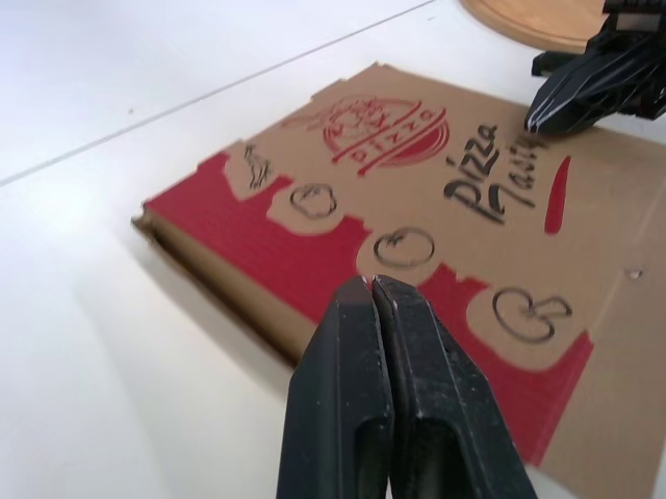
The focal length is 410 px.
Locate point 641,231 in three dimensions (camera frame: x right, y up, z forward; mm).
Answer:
(122, 8, 161)

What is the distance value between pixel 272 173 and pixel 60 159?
145mm

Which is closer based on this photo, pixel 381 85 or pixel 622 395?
pixel 622 395

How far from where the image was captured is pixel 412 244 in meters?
0.161

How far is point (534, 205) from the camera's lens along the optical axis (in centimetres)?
17.3

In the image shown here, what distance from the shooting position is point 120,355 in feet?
0.595

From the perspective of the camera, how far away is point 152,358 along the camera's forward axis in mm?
182

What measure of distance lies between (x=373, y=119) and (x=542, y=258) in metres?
0.124

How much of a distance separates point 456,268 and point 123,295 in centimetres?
15.6

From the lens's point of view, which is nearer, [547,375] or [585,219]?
[547,375]

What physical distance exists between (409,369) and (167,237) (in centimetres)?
16.1

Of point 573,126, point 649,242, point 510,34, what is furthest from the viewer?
point 510,34

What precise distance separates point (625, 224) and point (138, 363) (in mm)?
214

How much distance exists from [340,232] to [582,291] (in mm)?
91

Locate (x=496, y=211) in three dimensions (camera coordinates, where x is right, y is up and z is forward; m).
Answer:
(0.068, 0.017, 0.171)

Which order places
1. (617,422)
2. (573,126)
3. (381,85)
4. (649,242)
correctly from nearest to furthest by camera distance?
(617,422) → (649,242) → (573,126) → (381,85)

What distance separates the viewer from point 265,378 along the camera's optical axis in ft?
0.589

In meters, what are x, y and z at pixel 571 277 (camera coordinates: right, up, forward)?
(0.084, -0.009, 0.145)

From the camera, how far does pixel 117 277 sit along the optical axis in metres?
0.204

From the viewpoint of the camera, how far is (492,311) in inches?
5.31

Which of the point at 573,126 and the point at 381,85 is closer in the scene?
the point at 573,126

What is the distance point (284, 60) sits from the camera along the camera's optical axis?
336 millimetres

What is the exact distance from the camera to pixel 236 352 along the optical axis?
186 mm
